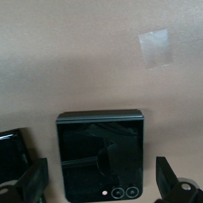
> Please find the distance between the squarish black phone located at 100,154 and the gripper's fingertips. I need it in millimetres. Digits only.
14
